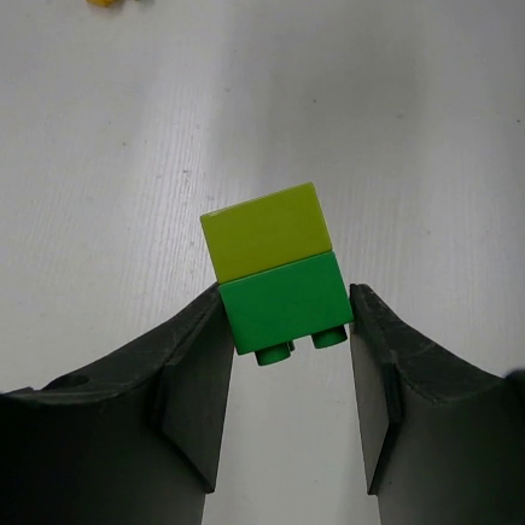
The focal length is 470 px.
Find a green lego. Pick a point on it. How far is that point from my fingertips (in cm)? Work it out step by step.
Where the fingertips would meet: at (291, 293), depth ≈ 14.9 cm
Green lego: at (295, 301), depth ≈ 12.7 cm
Ahead = object depth - fingertip depth = 12.7 - 14.9 = -2.2 cm
Right of the fingertips ≈ 0.2 cm
Down from the fingertips ≈ 0.0 cm
Distance = √(ahead² + right² + down²) = √((-2.2)² + 0.2² + 0.0²) = 2.2 cm
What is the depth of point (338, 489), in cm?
26.3
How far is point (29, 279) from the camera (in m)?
0.306
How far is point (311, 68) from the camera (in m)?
0.340
